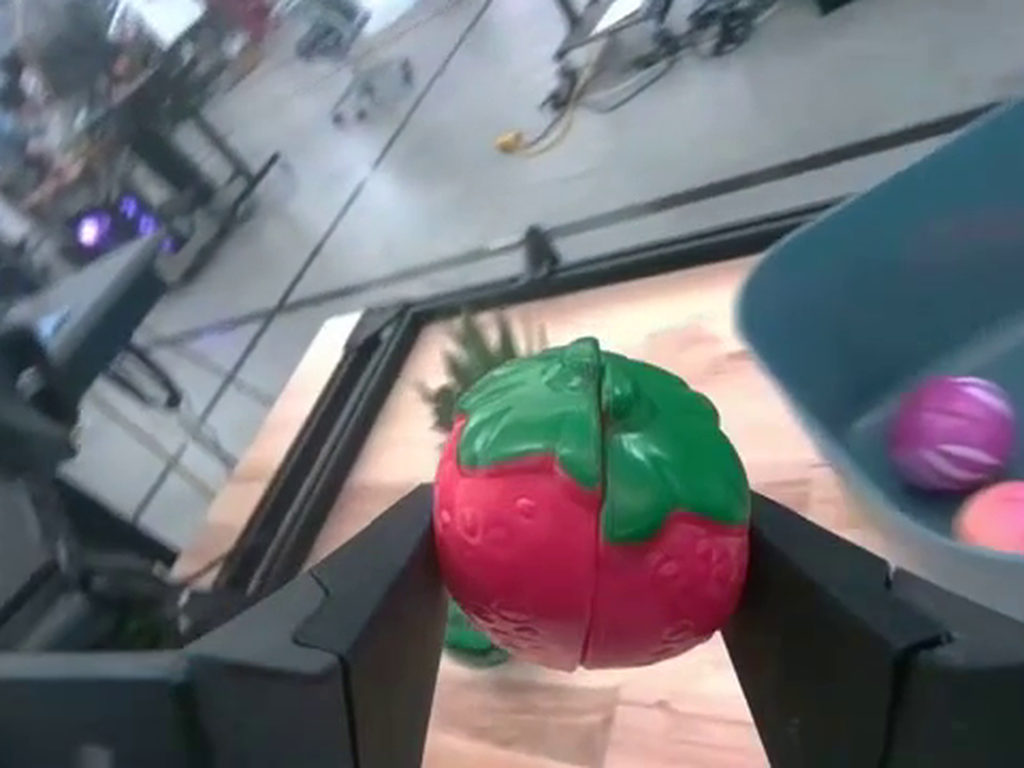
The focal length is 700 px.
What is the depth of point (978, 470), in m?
0.296
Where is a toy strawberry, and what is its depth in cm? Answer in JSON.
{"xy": [596, 508], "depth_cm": 7.8}
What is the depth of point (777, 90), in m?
2.346
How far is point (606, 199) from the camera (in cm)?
246.3
